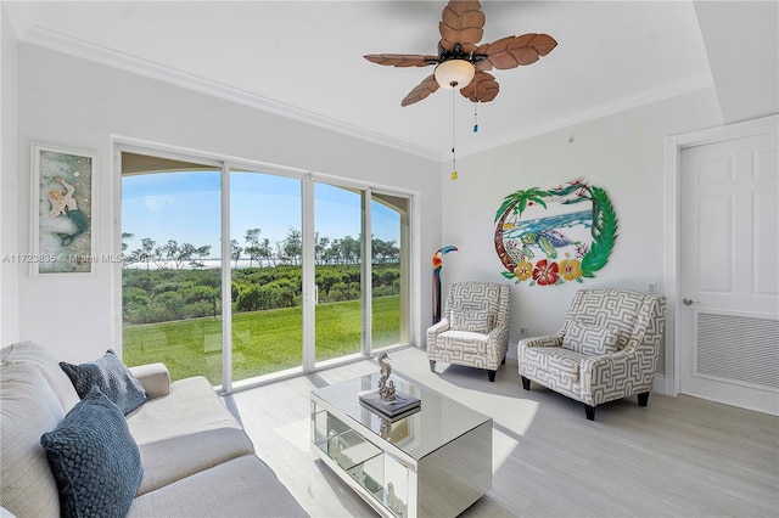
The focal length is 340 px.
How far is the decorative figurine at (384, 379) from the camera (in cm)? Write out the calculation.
Edge pixels: (385, 352), (387, 401)
Physical span ≈ 29.1 cm
Span in the image = √((387 − 385)² + (401 − 352)²) = 49 px
Depth = focal length × physical span / span in the image = 340 × 29.1 / 49 = 201.9 cm
